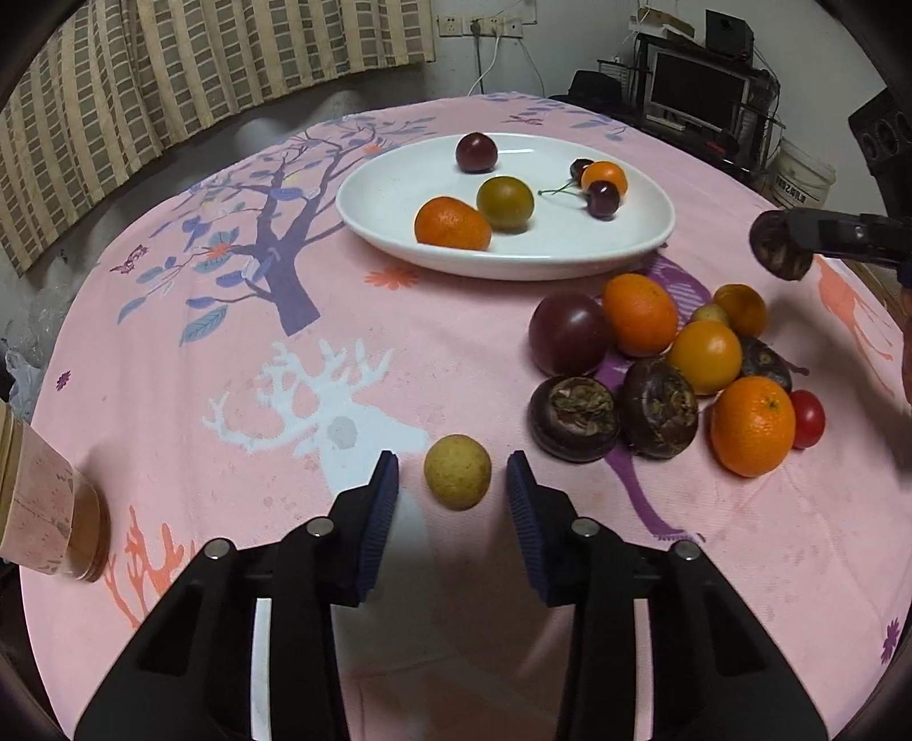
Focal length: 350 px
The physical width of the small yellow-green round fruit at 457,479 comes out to 0.026 m.
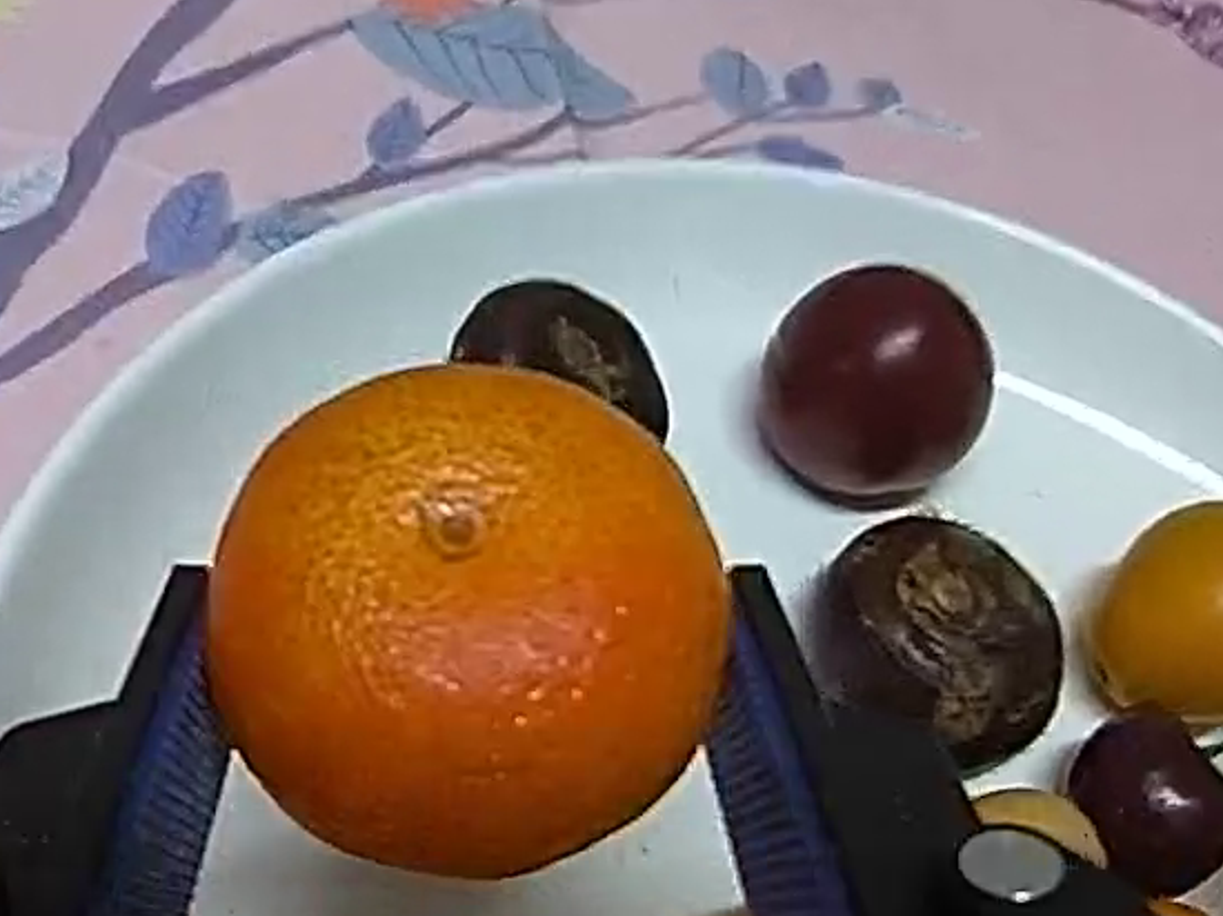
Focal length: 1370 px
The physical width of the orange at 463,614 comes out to 0.041 m.
